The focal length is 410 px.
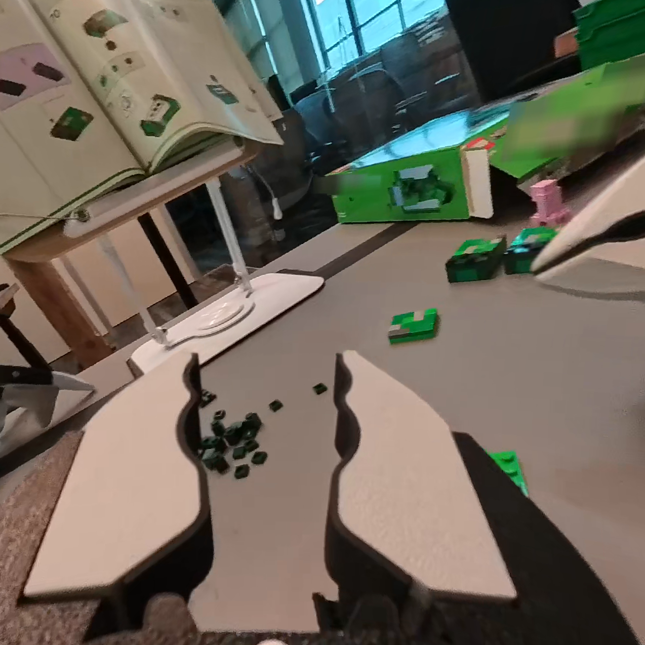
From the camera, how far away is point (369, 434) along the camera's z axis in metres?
0.091

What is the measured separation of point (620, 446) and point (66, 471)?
206 millimetres

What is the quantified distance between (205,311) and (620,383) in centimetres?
44.8

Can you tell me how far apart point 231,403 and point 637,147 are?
490mm

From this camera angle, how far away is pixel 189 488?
71 millimetres

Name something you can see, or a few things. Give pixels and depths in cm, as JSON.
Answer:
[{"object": "green box", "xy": [413, 184], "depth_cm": 53.6}, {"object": "open instruction booklet", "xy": [35, 97], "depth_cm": 34.1}, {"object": "small green flat build", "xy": [413, 324], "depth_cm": 31.7}, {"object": "grey table", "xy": [519, 423], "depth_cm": 20.9}]

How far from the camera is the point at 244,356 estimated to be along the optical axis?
1.264 ft

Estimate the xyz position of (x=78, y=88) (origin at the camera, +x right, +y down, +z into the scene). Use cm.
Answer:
(-21.7, -19.9, 36.4)

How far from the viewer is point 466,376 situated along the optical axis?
0.832ft

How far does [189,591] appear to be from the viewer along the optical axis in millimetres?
66

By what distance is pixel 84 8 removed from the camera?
37.7 centimetres

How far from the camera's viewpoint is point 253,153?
1.625ft

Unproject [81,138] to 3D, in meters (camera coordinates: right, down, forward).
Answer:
(-0.212, -0.154, 0.354)

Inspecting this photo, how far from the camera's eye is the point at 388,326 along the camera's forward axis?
345mm

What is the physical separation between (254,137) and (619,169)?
13.94 inches
